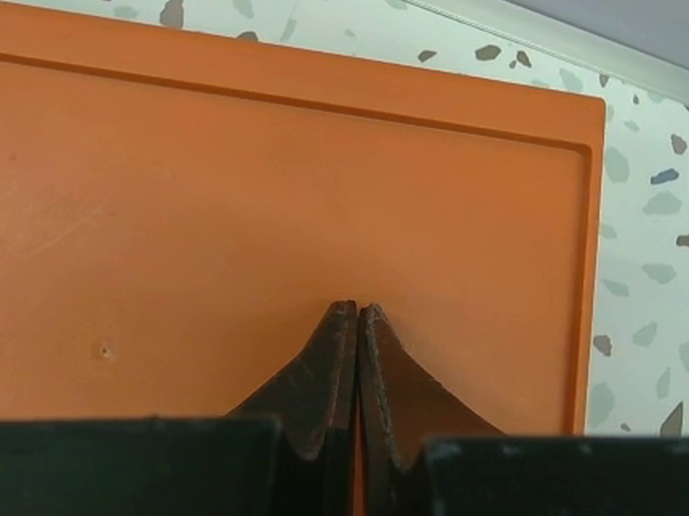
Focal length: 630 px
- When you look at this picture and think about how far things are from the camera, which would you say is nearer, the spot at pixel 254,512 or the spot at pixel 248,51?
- the spot at pixel 254,512
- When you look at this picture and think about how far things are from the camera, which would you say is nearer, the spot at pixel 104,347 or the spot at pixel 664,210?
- the spot at pixel 104,347
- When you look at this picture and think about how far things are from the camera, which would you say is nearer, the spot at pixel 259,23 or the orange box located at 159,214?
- the orange box located at 159,214
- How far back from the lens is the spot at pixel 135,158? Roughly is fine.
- 15 cm
